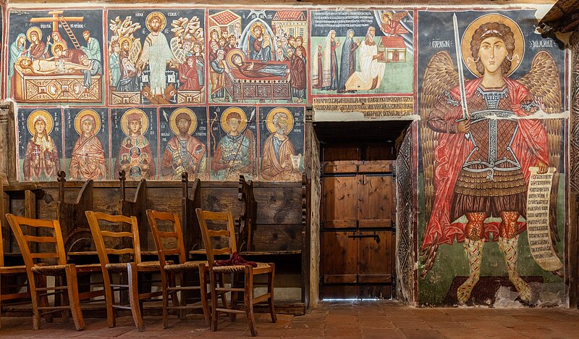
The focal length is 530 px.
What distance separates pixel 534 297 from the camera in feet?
18.2

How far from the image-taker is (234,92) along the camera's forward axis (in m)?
5.78

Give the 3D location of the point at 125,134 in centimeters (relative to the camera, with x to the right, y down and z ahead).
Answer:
(-177, -38, 576)

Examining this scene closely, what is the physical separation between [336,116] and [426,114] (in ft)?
3.17

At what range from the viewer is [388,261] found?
635 cm

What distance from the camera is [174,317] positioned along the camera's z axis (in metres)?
4.89

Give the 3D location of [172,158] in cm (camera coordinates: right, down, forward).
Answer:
(-126, -12, 576)

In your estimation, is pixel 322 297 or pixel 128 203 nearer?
pixel 128 203

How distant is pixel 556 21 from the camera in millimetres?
5594

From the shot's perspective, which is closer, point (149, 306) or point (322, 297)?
point (149, 306)

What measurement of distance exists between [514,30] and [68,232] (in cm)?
501

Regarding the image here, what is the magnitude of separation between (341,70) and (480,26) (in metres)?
1.56

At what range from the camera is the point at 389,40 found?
5762 millimetres

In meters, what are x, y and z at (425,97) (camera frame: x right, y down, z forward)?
(1.45, -0.77, 5.71)

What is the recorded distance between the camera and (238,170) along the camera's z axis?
227 inches

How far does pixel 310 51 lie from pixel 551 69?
2.58 m

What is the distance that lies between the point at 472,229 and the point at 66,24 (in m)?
4.88

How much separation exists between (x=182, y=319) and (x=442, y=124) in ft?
10.8

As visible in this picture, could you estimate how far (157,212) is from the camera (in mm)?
4586

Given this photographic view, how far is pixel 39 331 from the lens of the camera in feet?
14.0
